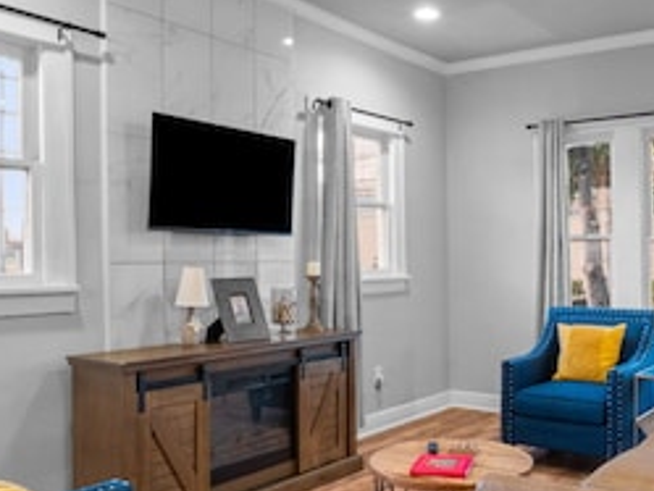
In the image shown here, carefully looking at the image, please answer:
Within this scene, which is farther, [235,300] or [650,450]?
[235,300]

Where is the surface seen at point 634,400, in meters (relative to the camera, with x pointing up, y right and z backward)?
(-0.86, 1.71, -3.83)

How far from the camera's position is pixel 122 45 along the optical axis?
380 cm

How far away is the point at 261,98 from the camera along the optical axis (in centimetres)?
446

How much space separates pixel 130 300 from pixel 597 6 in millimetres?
3290

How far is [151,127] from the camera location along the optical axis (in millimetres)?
3902

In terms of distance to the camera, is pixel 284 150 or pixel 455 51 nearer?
pixel 284 150

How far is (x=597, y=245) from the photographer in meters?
5.29

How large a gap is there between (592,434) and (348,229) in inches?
77.1

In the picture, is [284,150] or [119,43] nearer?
[119,43]

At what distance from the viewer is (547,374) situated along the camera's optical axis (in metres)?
4.54

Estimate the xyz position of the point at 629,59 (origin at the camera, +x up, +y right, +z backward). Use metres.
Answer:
(1.35, 2.20, -5.04)

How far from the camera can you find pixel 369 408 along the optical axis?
5197 millimetres

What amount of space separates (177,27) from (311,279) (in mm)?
1632

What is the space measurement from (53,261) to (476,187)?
3.35 m

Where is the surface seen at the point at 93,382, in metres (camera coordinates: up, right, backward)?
(-0.60, -0.98, -3.42)

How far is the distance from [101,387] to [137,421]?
239 mm

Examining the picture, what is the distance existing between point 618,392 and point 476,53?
9.84ft

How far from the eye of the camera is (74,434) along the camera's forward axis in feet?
11.6

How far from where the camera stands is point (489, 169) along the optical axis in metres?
5.74

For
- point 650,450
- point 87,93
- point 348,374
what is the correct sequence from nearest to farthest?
point 650,450
point 87,93
point 348,374

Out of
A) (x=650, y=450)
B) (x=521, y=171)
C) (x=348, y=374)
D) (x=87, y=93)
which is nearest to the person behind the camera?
(x=650, y=450)

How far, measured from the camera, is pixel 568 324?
4.67 metres
